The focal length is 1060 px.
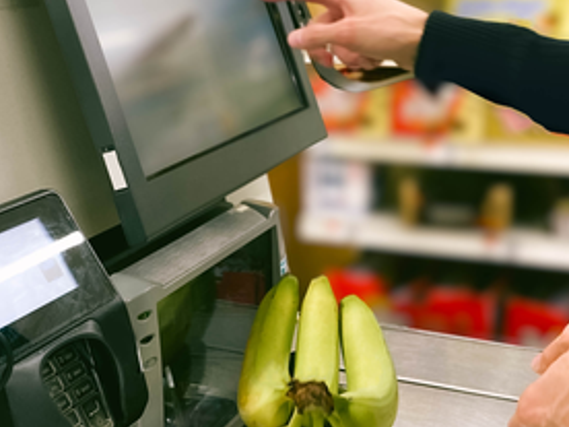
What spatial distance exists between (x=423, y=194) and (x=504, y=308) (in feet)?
1.19

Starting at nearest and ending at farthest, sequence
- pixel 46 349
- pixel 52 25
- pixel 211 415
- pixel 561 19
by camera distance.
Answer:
pixel 46 349
pixel 52 25
pixel 211 415
pixel 561 19

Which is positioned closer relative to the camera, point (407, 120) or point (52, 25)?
point (52, 25)

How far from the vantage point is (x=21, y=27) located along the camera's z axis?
1017mm

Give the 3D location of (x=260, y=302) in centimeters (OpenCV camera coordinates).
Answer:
(-3, 10, 125)

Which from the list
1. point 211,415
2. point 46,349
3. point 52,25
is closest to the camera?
point 46,349

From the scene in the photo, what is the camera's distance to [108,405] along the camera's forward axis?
869mm

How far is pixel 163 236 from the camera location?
1.17 meters

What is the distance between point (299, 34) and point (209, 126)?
21cm

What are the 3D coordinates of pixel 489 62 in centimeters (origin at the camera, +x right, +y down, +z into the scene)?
(24, -18, 128)

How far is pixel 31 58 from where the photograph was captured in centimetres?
102

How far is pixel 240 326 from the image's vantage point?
1247 mm

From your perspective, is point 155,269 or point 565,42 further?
point 565,42

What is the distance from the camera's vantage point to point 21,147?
3.25ft

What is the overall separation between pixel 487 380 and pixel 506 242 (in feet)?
4.54

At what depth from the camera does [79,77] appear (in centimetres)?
92

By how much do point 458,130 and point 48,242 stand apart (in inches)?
77.7

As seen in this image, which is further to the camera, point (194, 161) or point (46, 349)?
point (194, 161)

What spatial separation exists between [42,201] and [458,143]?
6.36 ft

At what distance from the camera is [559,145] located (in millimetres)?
2645

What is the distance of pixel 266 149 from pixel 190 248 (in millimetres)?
191

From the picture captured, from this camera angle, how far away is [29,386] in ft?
2.54

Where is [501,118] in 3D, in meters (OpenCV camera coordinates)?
(0.53, -0.23, 2.69)
